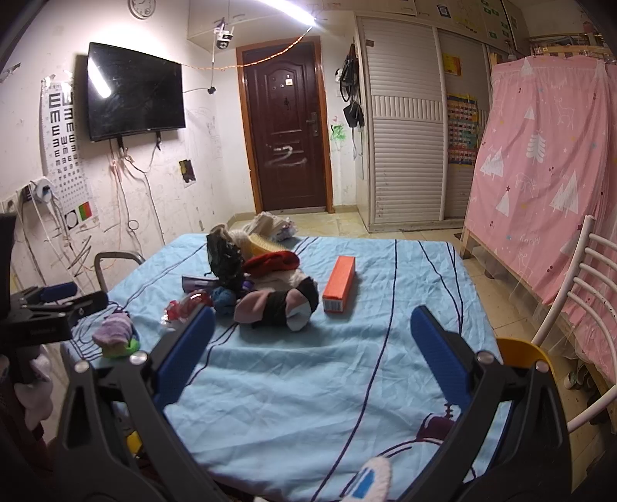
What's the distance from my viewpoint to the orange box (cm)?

26.9 cm

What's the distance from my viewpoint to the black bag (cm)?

27.8 cm

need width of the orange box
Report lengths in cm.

2.9 cm

